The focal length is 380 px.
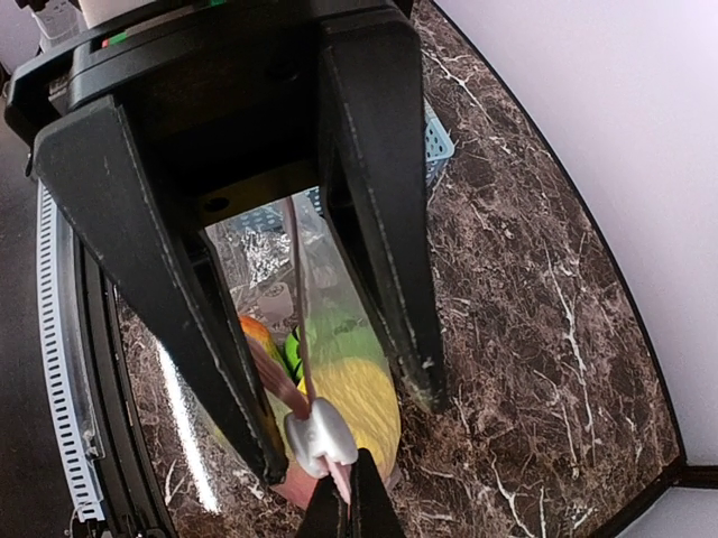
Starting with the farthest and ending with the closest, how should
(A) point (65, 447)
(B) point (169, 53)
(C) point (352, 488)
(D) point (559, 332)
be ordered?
(D) point (559, 332), (A) point (65, 447), (C) point (352, 488), (B) point (169, 53)

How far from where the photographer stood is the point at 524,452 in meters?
0.405

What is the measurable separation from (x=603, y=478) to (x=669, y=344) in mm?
240

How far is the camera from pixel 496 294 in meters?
0.476

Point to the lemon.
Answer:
[366,392]

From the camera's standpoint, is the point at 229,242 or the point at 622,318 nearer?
the point at 229,242

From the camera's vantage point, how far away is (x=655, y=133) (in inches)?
15.62

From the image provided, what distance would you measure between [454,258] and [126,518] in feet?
1.721

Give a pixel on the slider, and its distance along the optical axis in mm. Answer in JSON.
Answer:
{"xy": [320, 438], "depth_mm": 75}

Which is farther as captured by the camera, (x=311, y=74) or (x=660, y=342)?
(x=660, y=342)

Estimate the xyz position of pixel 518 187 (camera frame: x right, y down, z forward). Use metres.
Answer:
(0.262, -0.126, 0.543)

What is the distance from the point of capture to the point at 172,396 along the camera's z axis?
0.392 m

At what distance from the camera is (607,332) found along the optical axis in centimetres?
47.2

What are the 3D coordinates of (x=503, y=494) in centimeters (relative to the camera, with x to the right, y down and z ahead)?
(18.7, 27.2, 38.4)

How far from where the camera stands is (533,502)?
38.1 cm

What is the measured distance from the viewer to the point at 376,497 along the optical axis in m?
0.069

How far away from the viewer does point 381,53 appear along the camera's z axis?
0.201 feet

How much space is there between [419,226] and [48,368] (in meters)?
0.521

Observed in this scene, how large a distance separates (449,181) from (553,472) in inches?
16.80
